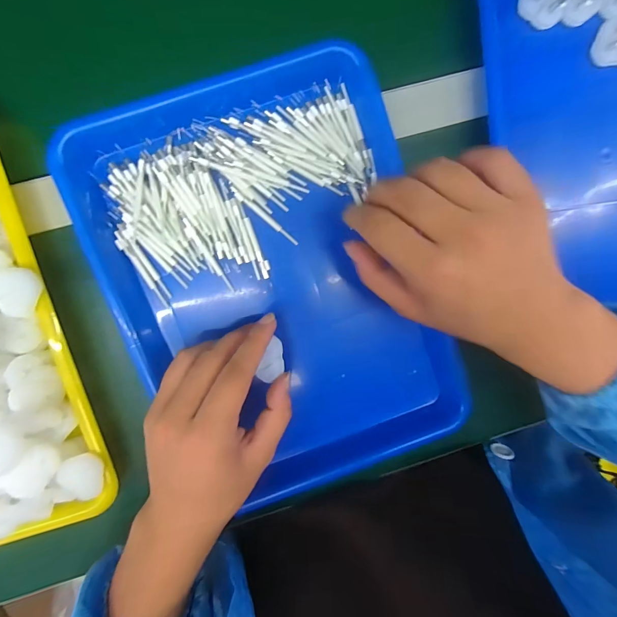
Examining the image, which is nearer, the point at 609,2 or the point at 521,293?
the point at 521,293

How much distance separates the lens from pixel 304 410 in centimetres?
32.2

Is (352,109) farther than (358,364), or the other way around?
(358,364)

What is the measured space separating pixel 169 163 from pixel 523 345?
11.19 inches

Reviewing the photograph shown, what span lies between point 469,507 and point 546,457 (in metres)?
0.090

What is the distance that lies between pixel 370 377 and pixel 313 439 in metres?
0.078

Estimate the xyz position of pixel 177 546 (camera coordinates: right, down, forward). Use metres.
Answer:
(-0.088, 0.158, 0.240)

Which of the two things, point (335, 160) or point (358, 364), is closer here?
point (335, 160)

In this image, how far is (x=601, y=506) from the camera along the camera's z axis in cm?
25.8

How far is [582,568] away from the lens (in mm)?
204

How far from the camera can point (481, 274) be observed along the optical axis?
0.621 feet

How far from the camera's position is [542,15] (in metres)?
0.270

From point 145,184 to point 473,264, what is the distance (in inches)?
9.39

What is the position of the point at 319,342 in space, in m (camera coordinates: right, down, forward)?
(0.011, 0.031, 0.324)

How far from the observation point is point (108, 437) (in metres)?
0.287

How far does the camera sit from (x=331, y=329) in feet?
1.057

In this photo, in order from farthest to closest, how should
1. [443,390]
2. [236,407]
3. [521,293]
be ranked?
1. [443,390]
2. [236,407]
3. [521,293]

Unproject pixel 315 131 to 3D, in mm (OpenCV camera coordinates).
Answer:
(6, -145, 271)

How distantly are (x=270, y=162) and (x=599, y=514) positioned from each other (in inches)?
13.85

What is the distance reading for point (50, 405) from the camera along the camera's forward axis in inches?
10.87

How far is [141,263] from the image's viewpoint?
0.277m

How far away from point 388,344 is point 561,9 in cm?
31.5

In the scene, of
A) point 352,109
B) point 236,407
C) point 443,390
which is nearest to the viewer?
point 236,407
